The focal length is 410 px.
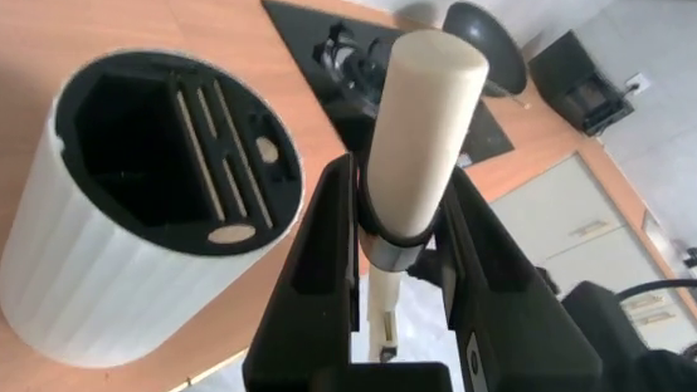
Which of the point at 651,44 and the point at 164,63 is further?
the point at 651,44

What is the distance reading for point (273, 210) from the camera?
25.1cm

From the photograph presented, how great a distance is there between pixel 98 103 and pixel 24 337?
0.196m

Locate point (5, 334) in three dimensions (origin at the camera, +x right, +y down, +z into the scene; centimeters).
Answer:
(-24.1, 9.8, 29.5)

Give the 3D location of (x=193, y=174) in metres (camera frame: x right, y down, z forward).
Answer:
(-0.085, -0.012, 0.228)

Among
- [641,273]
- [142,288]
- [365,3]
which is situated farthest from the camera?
[641,273]

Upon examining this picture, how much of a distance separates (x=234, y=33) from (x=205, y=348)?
1.569ft

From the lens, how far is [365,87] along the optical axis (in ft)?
2.304

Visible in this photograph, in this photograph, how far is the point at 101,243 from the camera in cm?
19.2

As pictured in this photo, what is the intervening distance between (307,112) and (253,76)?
9.9 cm

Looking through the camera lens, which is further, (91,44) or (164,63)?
(91,44)

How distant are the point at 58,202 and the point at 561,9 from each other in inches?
66.16

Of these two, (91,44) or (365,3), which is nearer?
(91,44)

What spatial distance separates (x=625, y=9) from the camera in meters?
1.541

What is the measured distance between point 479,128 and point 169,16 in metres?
0.720

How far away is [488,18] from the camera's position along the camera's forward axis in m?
1.010

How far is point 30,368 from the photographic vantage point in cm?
29.6

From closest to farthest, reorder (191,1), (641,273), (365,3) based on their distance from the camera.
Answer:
(191,1) < (365,3) < (641,273)

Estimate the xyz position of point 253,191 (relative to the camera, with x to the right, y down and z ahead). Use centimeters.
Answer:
(-5.7, -0.3, 24.9)

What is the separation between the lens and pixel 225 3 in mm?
669

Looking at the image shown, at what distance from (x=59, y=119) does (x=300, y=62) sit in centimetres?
55.7

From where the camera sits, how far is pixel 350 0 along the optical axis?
0.932m

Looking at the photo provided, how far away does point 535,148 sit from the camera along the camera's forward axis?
4.058 ft
